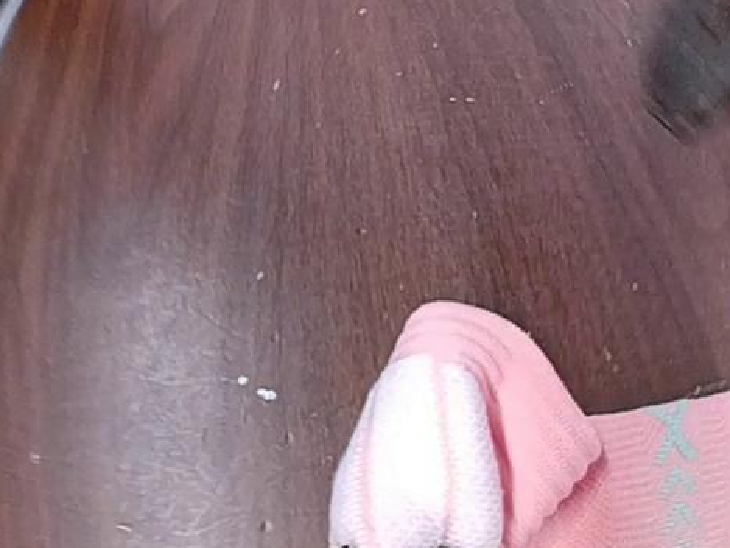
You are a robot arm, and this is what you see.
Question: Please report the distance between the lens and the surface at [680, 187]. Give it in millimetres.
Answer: 149 mm

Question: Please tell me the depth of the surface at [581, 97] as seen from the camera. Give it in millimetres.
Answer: 164 mm

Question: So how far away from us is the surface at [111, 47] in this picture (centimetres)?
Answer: 18 cm

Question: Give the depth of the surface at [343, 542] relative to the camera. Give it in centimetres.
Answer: 8 cm

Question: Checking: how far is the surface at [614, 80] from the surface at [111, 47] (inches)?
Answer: 8 in

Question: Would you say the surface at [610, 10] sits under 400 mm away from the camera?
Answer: Yes

